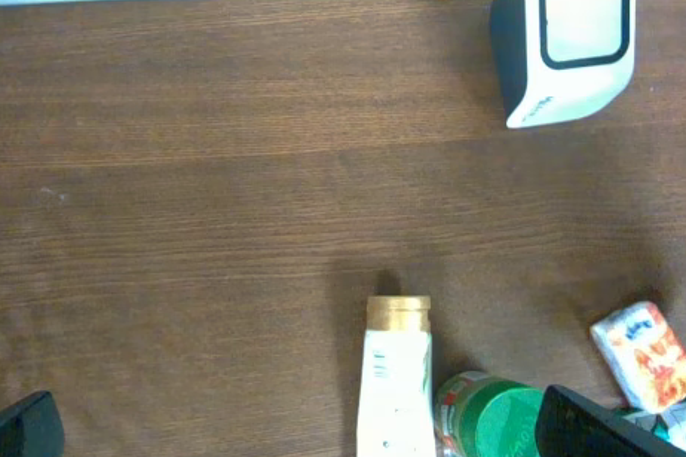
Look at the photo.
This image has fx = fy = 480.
> Which side would I find the white barcode scanner on relative to my fingers, left or right?
right
> How far forward, along the gripper's axis, is the white barcode scanner from the tips of the jaws?
about 32.6 centimeters
> Based on the wrist camera, what up or down move of the end effector aligns it with the white barcode scanner?
6.9 centimeters up
